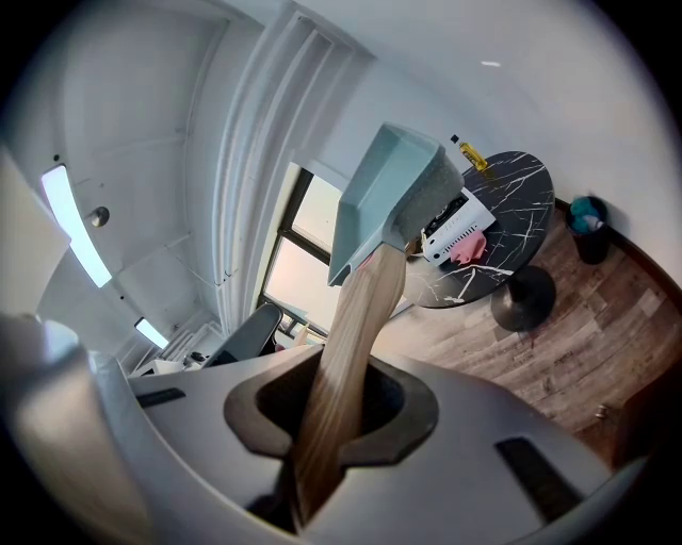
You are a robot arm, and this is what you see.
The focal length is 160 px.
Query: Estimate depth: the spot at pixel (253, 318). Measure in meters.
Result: Seen from the camera, the spot at pixel (253, 318) lies at a depth of 0.150 m.
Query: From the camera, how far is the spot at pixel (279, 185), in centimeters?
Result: The spot at pixel (279, 185) lies at roughly 137.5 cm from the camera.
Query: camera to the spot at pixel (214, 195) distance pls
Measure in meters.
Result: The spot at pixel (214, 195) has a depth from the camera of 1.001 m.
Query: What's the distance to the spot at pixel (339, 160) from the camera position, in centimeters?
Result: The camera is separated from the spot at pixel (339, 160) by 114.8 cm.
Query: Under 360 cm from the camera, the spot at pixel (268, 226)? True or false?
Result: True.
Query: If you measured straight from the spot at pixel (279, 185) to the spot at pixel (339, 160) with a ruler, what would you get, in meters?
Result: Measured in 3D, the distance from the spot at pixel (279, 185) to the spot at pixel (339, 160) is 0.614 m.
